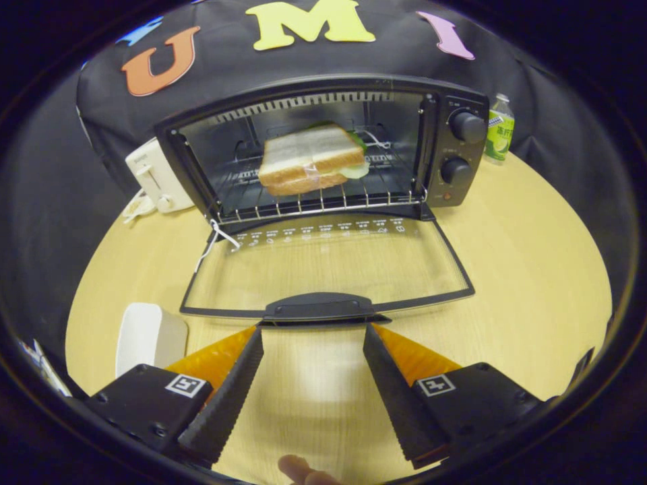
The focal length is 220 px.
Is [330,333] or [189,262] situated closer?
[330,333]

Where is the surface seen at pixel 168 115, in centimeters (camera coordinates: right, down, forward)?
(-15.4, -14.9, 13.4)

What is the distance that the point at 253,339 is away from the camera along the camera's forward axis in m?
0.122

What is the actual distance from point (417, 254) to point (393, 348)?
153 millimetres

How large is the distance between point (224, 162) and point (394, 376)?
0.346 m

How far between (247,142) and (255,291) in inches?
13.12

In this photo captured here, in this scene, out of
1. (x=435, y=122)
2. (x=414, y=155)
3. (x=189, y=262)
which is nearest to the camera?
(x=435, y=122)

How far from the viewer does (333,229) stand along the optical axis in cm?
27.2

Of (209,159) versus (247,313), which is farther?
(209,159)

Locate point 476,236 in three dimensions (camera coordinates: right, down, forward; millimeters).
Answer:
(211, -11, 243)

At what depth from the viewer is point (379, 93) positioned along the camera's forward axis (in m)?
0.149

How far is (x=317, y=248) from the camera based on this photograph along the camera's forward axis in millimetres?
253

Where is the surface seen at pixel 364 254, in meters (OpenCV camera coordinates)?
(0.046, 0.016, 0.241)

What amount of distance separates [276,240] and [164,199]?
0.250 m

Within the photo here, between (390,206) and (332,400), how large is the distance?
244 mm

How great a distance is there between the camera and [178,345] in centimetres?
16.4

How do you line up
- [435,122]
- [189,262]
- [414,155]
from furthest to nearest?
[189,262] → [414,155] → [435,122]

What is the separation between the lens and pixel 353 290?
0.210 metres

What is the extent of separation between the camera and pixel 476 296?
7.32 inches

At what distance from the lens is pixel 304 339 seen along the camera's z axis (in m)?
0.180

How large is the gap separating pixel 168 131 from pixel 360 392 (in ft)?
1.111

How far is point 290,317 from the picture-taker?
170mm

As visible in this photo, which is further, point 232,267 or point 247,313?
point 232,267
